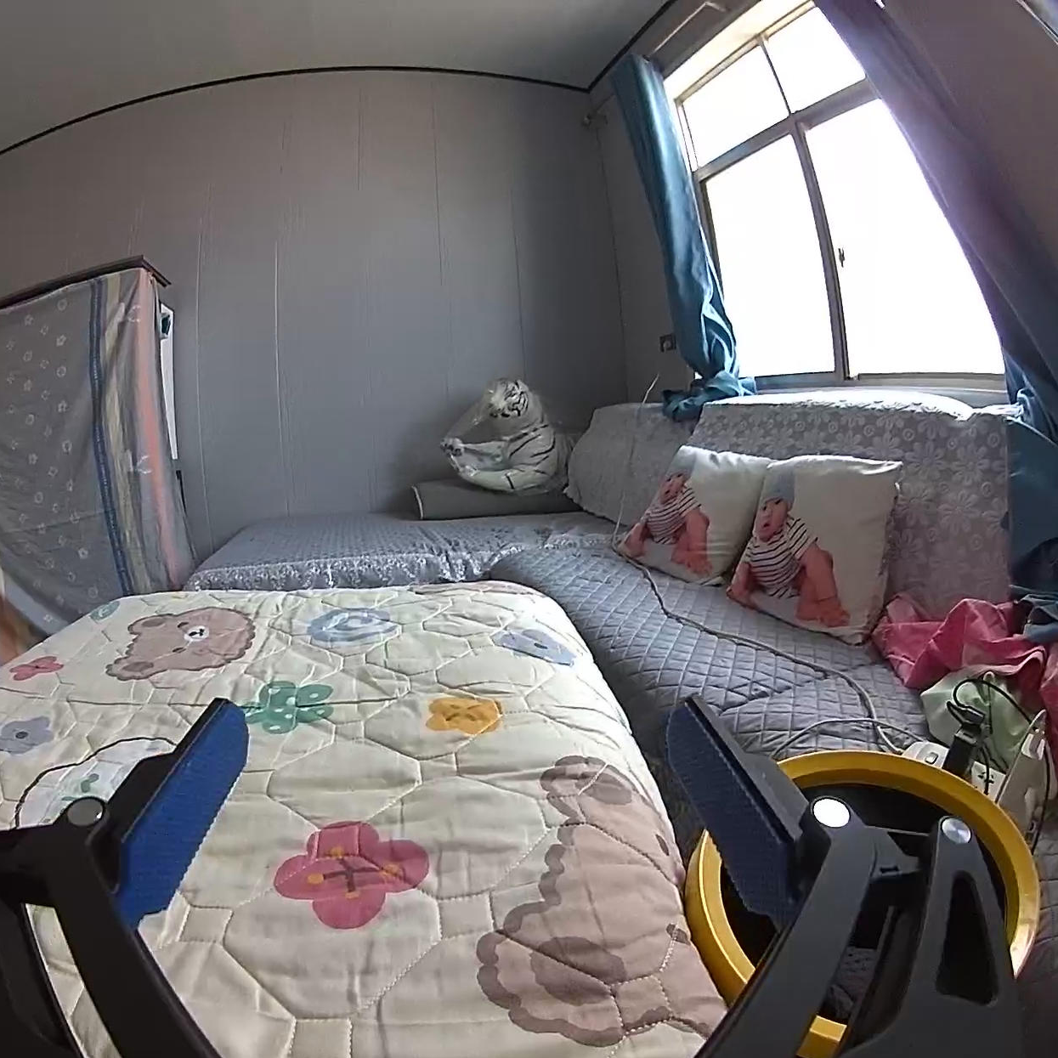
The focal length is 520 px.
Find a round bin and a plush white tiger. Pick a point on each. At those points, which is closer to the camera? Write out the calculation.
Round bin: pixel (717, 926), depth ≈ 19.6 cm
Plush white tiger: pixel (529, 454), depth ≈ 231.1 cm
Depths: 19.6 < 231.1
Answer: round bin
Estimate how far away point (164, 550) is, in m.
1.84
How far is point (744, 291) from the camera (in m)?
1.76
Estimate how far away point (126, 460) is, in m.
1.70
